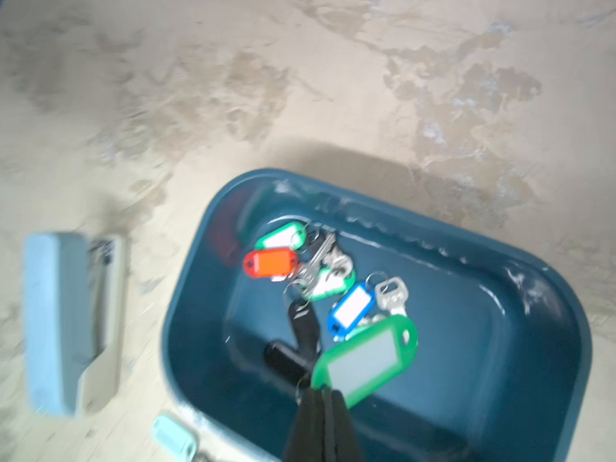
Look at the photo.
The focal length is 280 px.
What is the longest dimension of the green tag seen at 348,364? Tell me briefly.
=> 3.7 centimeters end to end.
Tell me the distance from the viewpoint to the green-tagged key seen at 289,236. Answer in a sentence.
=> It's roughly 24.9 centimeters from the lens.
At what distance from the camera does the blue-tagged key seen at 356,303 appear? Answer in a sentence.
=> The depth is 23.4 centimeters.
